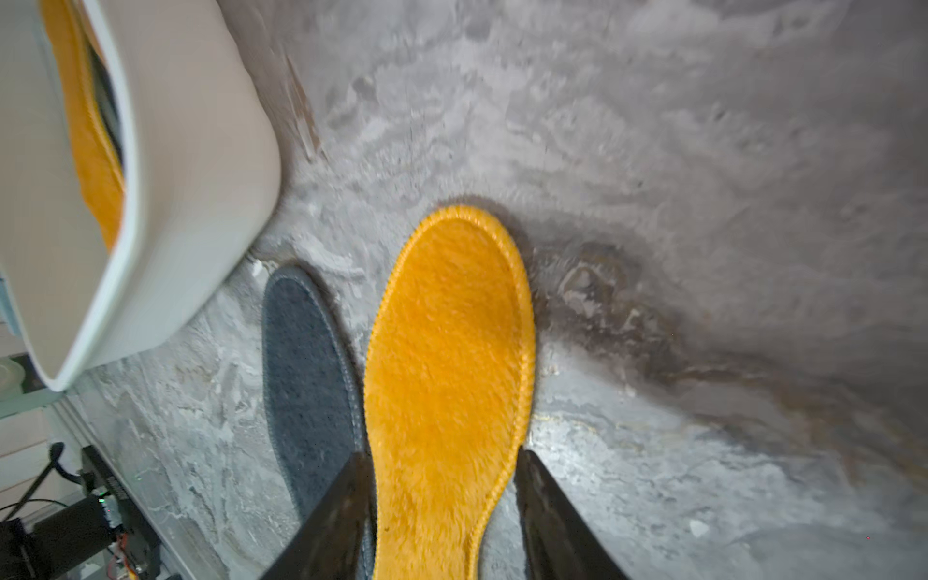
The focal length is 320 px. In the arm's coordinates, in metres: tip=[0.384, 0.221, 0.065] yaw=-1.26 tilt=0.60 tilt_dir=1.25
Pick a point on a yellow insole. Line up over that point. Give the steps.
Yellow insole: pixel (449, 377)
Where the gripper would land: (495, 411)
Gap right in the picture ≈ -0.021 m
Gap up in the picture ≈ 0.009 m
Picture right, in the arm's axes = (cos(yaw), sin(yaw)) = (cos(-1.26), sin(-1.26)) = (0.306, -0.952)
Picture up, in the arm's axes = (-sin(yaw), cos(yaw)) = (0.952, 0.306)
Move = gap right × picture right + gap up × picture up = -0.021 × (0.306, -0.952) + 0.009 × (0.952, 0.306) = (0.002, 0.023) m
Target = tip + move = (0.384, 0.221) + (0.002, 0.023) = (0.386, 0.244) m
Distance to move = √(0.002² + 0.023²) = 0.023 m
Lined up before the move (within 0.02 m)? 0.023 ≥ 0.02, so no
